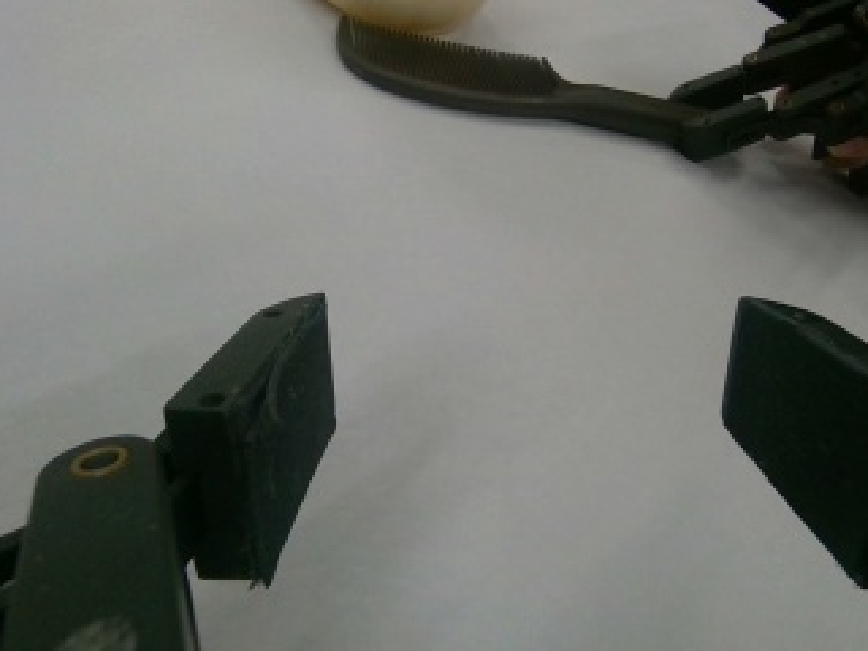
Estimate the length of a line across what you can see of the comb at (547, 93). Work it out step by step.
True size ≈ 17.2 cm
Opposite edges: (339, 50), (685, 122)
Size in pixels = √((685 − 339)² + (122 − 50)²) = 353 px
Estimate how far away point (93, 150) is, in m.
0.180
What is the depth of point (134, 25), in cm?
21.9
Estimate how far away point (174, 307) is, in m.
0.159
